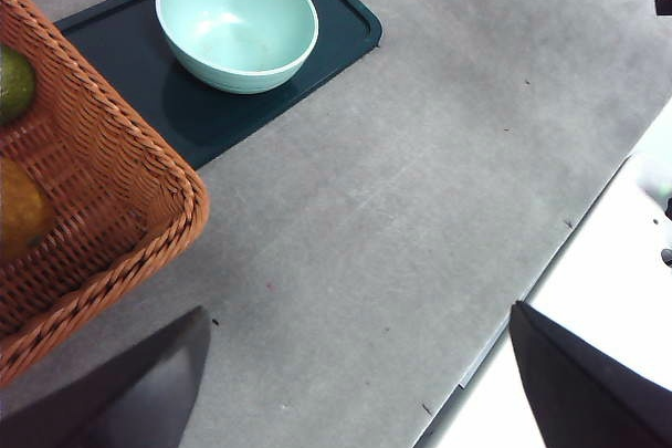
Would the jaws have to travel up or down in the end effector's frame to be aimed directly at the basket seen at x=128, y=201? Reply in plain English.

The gripper should go down.

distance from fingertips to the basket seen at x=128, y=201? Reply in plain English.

Approximately 275 mm.

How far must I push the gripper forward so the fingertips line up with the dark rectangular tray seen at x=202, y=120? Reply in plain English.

291 mm ahead.

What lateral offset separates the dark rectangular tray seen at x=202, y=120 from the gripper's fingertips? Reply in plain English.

128 mm left, more or less.

